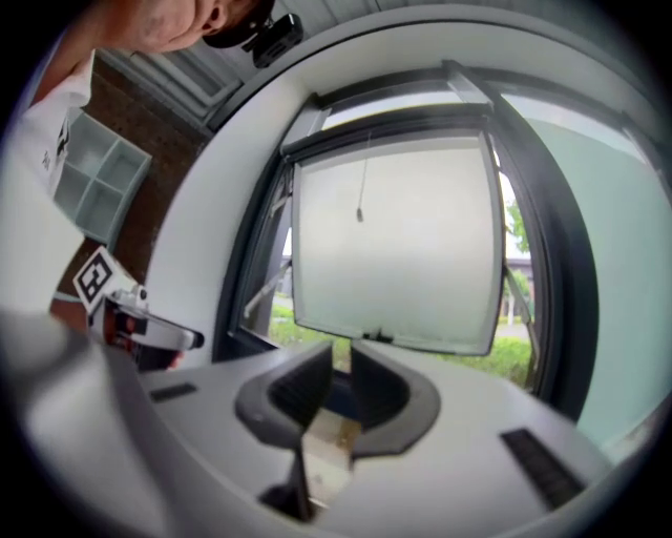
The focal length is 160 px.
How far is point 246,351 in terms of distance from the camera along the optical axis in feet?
1.342

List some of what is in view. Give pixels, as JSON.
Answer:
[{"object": "cord", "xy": [362, 179]}]

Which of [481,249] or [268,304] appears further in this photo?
[268,304]

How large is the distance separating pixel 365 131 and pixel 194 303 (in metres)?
0.821

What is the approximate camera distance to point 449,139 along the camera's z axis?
0.409 metres

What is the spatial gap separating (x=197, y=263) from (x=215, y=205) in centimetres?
20.5

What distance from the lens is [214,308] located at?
45.8cm

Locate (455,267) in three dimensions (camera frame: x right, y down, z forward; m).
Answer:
(0.387, 0.009, 0.460)

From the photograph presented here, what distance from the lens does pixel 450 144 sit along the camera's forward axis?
1.373 feet

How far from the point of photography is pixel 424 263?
1.660 feet

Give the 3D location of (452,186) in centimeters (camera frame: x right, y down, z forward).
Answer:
(38.7, -26.9, 44.4)

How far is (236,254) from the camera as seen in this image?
511 millimetres

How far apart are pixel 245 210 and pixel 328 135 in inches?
17.31

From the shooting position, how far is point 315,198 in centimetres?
68.2

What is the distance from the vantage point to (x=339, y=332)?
2.063 feet

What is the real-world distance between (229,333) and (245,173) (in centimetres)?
60.6

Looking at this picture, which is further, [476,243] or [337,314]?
[337,314]

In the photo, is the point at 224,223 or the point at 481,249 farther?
the point at 224,223
